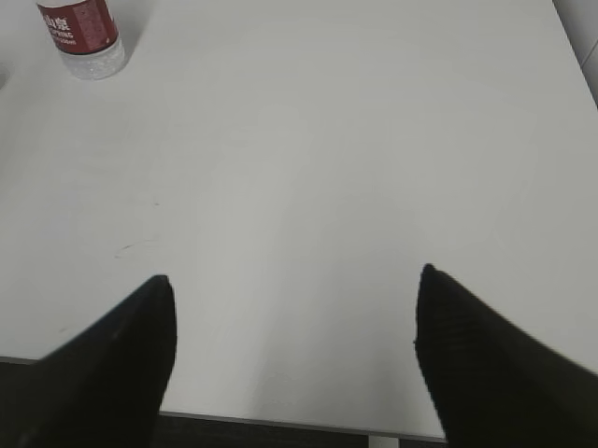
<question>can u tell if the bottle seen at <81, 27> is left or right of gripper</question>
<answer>Left.</answer>
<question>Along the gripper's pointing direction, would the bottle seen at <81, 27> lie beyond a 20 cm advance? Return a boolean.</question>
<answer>True</answer>
